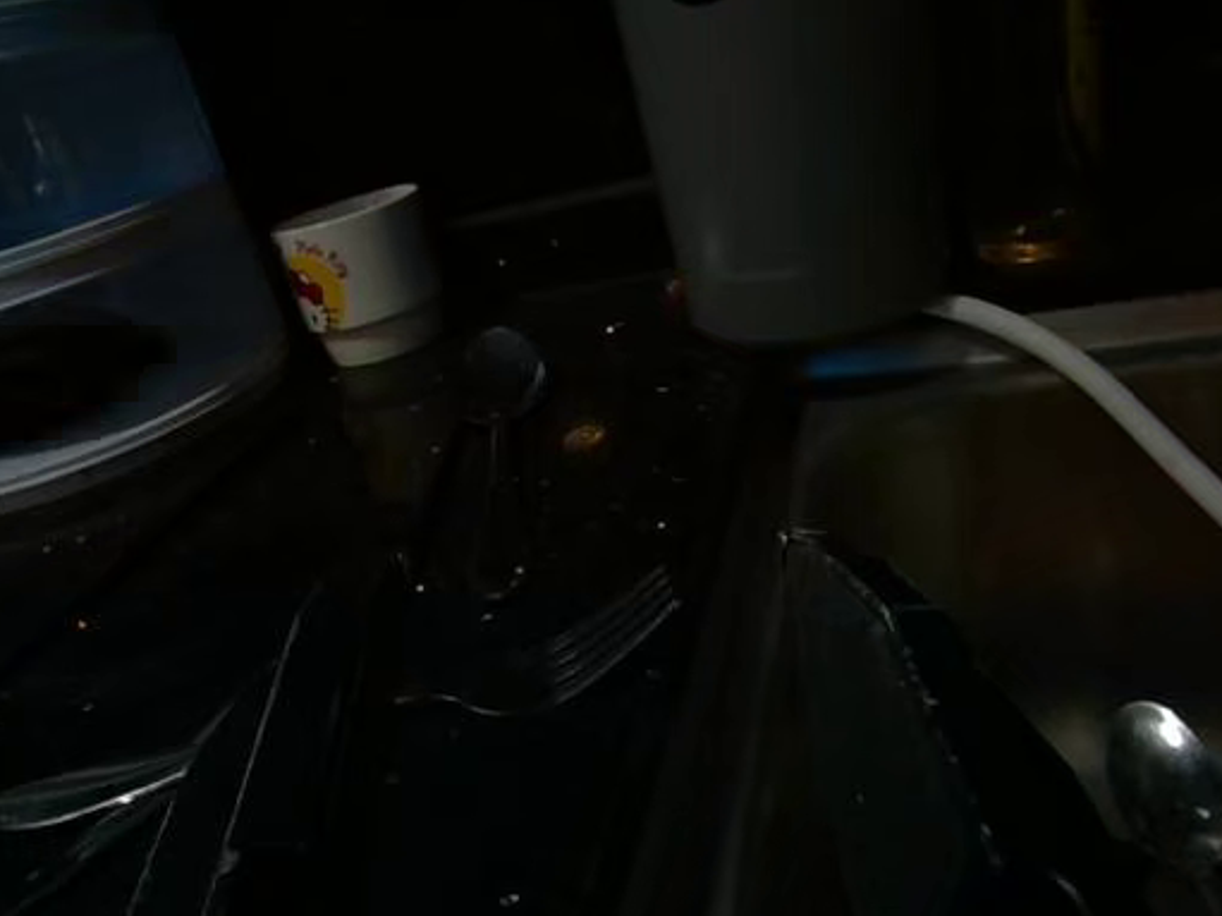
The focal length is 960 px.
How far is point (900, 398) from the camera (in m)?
0.391
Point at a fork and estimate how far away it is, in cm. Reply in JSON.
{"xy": [534, 678], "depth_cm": 23.7}
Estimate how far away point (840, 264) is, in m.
0.369
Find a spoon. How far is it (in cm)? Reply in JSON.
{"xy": [1177, 809], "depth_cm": 35.7}
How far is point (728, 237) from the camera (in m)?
0.382
